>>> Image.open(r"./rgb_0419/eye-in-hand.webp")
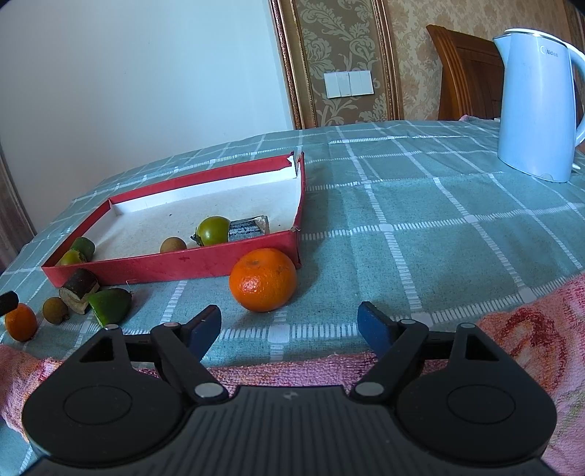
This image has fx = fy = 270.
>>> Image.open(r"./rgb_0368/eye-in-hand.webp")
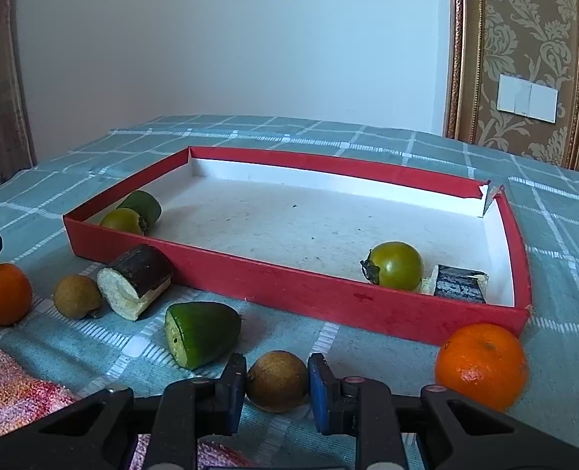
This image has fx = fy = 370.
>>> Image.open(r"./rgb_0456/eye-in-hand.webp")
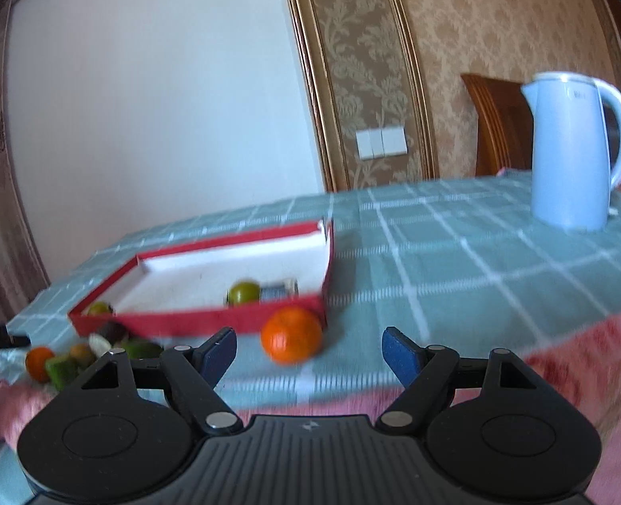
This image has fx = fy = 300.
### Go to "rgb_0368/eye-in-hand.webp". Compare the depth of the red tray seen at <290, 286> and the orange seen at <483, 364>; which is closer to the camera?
the orange

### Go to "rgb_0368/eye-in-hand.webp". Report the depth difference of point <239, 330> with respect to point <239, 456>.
2.6 inches

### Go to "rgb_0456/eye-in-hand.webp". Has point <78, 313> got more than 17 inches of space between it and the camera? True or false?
false

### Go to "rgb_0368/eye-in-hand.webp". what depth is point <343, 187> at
14.0 inches

